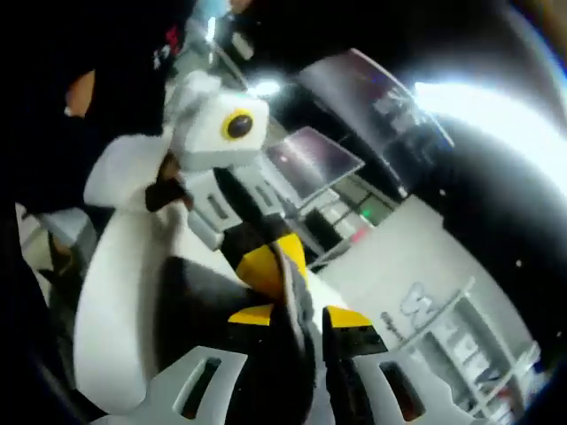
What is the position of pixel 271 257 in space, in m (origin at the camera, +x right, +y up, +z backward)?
(-0.016, -0.025, -0.126)

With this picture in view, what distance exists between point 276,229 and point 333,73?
72.3cm

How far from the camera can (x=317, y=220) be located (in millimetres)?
3920

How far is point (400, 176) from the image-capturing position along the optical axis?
1.731 ft

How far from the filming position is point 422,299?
2038 mm

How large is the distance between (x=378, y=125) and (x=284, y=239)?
593 mm

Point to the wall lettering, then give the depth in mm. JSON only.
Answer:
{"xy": [414, 299], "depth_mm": 2101}

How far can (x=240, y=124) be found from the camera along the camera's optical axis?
0.128 metres

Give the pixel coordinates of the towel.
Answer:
[298,311]

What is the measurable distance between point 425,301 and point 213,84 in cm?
294.0

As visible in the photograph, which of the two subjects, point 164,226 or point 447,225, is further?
point 447,225

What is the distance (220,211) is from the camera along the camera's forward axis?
0.438 feet

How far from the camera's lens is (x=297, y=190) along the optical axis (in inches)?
21.23

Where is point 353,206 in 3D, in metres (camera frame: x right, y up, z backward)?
(1.263, 0.304, -4.014)

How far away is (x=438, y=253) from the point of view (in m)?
2.218

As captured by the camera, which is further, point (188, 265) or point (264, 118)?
point (188, 265)

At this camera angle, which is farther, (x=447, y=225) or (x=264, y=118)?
(x=447, y=225)

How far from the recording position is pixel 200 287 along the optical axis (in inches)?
6.91

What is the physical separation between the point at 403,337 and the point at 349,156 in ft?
8.461
